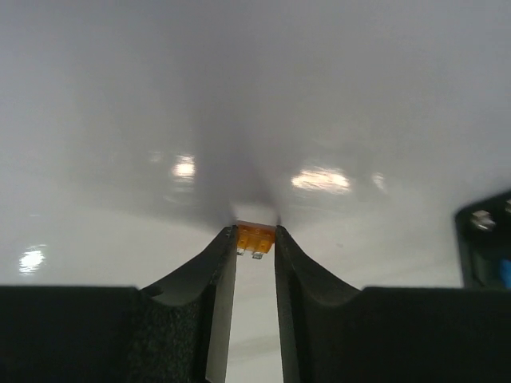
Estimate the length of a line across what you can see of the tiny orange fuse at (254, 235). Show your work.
Actual span ≈ 1.6 cm
Edges: (252, 254), (257, 223)
Span in the image = √((257 − 252)² + (254 − 223)²) = 31 px
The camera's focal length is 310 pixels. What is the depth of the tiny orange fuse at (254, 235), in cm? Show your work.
Depth = focal length × actual span / span in the image = 310 × 1.6 / 31 = 16.0 cm
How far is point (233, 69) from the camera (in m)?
0.110
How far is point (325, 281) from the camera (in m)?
0.083
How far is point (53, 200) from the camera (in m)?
0.139
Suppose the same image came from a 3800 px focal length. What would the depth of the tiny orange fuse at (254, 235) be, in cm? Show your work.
Depth = focal length × actual span / span in the image = 3800 × 1.6 / 31 = 196.1 cm
